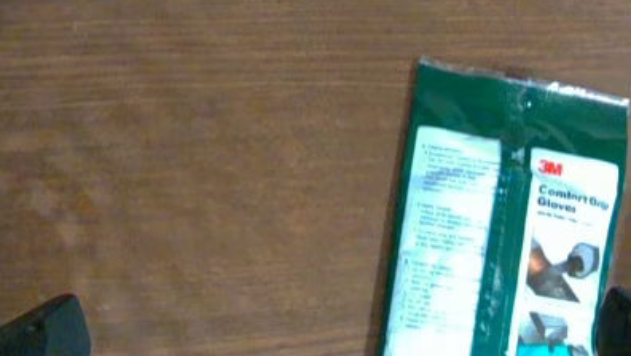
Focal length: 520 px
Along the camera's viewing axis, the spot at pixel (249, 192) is 12 inches out.
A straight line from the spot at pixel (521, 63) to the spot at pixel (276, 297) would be 8 inches long.
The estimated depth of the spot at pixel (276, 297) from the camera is 12 inches.
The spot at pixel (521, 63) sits 13 inches from the camera.
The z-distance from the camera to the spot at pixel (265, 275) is 12 inches.
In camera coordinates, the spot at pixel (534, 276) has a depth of 12 inches.
